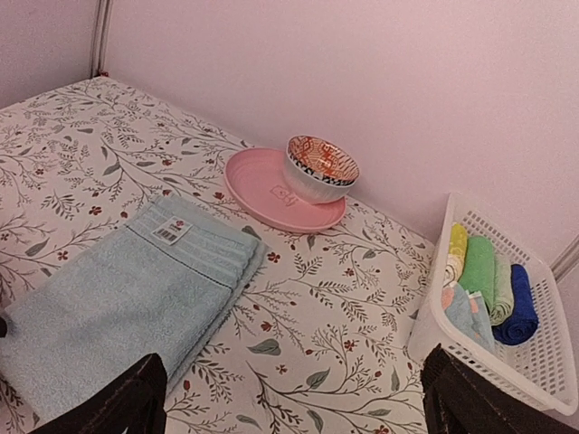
[request] If the robot was trying to centre the towel seen at (156, 288), did its aim overshoot to the left?
[reply] No.
[request] If someone blew on the towel seen at (156, 288) from the side facing away from the middle of the photo, which way would it drift in the image, left or right?
[reply] Right.
